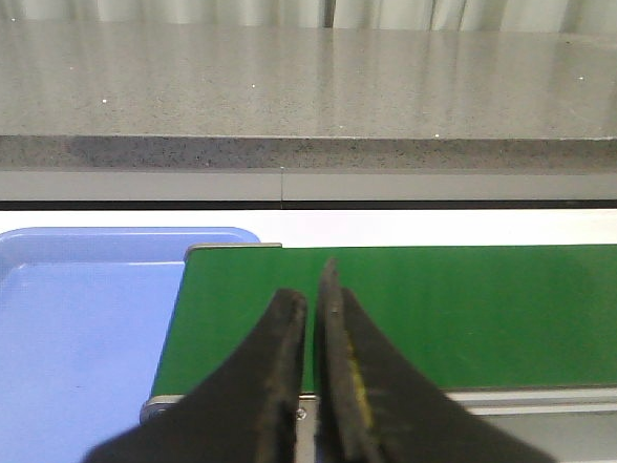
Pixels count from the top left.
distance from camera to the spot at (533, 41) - 1049 millimetres
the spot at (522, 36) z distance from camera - 1086 millimetres
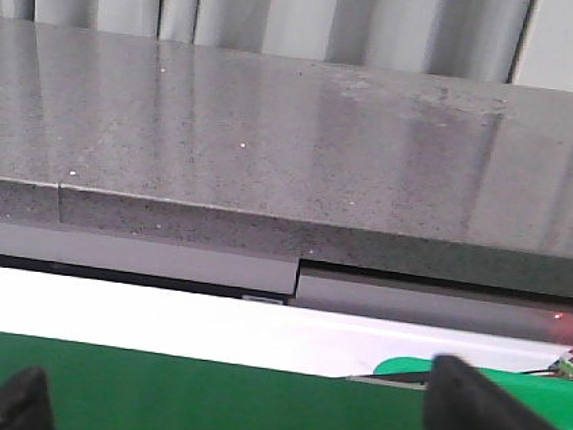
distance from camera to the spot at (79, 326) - 553 millimetres
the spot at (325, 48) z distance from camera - 1118 millimetres
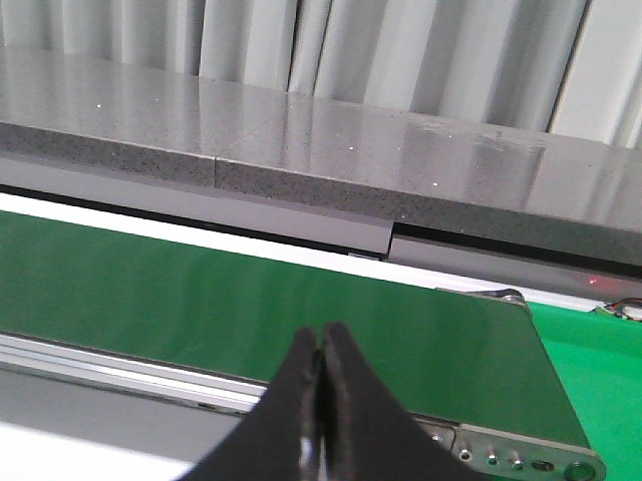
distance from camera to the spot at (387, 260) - 620 millimetres
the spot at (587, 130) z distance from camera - 1089 millimetres
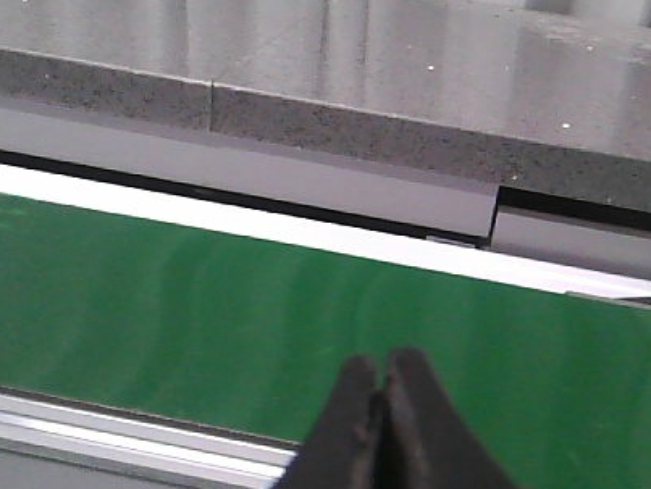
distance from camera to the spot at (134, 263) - 394 millimetres
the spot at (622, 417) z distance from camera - 324 millimetres
